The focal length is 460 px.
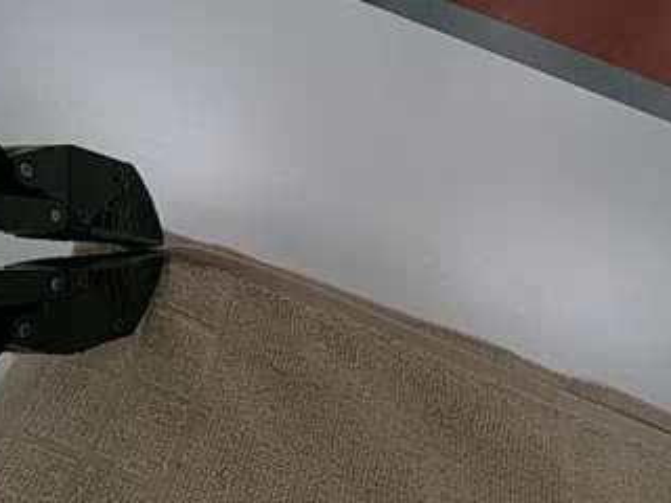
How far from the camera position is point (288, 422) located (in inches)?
7.27

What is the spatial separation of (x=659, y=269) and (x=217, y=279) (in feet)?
0.810

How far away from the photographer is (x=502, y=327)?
8.93 inches

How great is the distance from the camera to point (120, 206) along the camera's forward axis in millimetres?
149

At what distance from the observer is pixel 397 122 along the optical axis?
27.7 centimetres

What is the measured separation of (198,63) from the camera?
0.873ft

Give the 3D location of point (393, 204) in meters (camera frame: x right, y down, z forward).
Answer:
(0.031, -0.026, 0.248)

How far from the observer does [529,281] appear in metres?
0.243

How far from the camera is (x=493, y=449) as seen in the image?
0.199m

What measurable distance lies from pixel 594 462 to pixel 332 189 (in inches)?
6.99

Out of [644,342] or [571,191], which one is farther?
[571,191]

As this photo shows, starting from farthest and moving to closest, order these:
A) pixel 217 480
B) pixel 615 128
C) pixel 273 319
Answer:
pixel 615 128 > pixel 273 319 > pixel 217 480

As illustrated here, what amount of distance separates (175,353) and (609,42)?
2.292 m

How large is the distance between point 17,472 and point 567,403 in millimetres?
227

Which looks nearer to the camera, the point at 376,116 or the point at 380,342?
the point at 380,342

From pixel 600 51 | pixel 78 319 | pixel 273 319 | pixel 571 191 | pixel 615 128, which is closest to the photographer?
pixel 78 319

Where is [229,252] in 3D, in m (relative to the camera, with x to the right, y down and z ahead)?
(-0.050, 0.000, 0.212)

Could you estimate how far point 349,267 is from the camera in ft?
0.736

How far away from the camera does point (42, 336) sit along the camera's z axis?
0.123 m

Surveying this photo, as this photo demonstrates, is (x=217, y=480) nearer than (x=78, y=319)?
No

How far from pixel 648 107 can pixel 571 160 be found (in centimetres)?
185.2

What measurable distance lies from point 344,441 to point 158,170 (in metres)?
0.157

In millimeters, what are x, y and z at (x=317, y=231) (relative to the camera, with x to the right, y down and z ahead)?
(-9, -10, 230)
